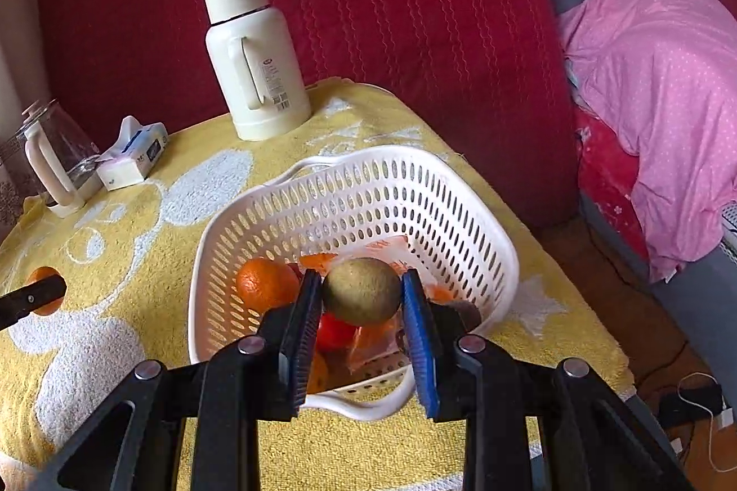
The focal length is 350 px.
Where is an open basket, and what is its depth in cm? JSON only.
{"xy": [447, 214], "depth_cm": 21.3}
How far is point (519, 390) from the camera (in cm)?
6.0
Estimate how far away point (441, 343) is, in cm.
8.0
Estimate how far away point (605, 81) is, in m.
0.872
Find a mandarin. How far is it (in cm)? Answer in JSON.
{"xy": [267, 284], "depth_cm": 19.7}
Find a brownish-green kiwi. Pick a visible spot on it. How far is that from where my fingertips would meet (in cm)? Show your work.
Where the fingertips would meet: at (360, 289), depth ≈ 12.9 cm
Brownish-green kiwi: at (361, 291), depth ≈ 11.5 cm
Forward = object depth − fingertip depth = 11.5 − 12.9 = -1.4 cm
Right of the fingertips ≈ 0.0 cm
Down from the fingertips ≈ -0.4 cm
Total distance = √(forward² + right² + down²) = √((-1.4)² + 0.0² + (-0.4)²) = 1.5 cm
